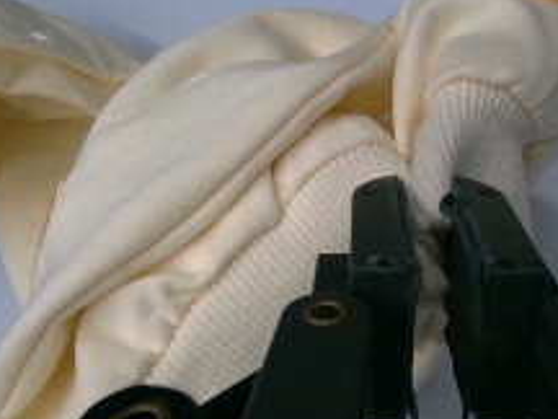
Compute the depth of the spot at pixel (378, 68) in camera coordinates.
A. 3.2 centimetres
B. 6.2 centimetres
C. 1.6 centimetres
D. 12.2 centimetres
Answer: D.
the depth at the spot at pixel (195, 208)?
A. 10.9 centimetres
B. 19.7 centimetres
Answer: A.
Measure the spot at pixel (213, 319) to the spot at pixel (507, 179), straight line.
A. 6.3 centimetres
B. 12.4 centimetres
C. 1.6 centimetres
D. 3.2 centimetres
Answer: A.
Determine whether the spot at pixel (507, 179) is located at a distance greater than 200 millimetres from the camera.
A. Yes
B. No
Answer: B.
